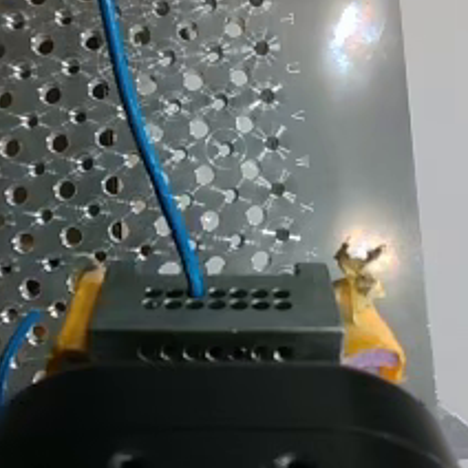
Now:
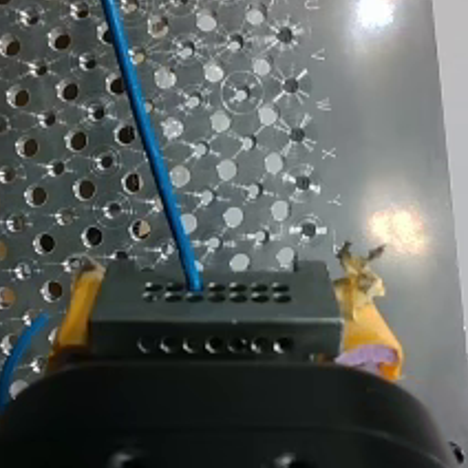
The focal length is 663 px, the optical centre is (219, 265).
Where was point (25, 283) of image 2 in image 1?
[4, 280]
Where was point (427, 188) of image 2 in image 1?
[400, 197]
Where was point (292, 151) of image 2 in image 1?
[267, 158]
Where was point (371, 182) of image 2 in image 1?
[343, 190]
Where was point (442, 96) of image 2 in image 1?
[411, 110]
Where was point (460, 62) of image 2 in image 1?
[428, 79]
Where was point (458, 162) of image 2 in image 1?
[425, 173]
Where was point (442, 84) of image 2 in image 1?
[411, 99]
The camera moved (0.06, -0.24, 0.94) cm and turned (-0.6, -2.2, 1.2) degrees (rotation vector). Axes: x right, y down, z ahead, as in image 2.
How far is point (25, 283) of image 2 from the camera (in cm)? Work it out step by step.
Same point in image 1: (4, 280)
Lens distortion: small
Without the rotation = (4, 280) rotated by (0.6, 2.2, -1.2) degrees = (32, 277)
Shift in x = 32 - 25 = 7 px, too small to triangulate
Estimated depth ~ 29.1 cm
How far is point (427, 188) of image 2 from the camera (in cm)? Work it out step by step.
Same point in image 1: (400, 197)
Lens distortion: small
Without the rotation = (400, 197) rotated by (0.6, 2.2, -1.2) degrees = (426, 185)
Shift in y = 185 - 188 = -3 px, too small to triangulate
Estimated depth ~ 29.9 cm
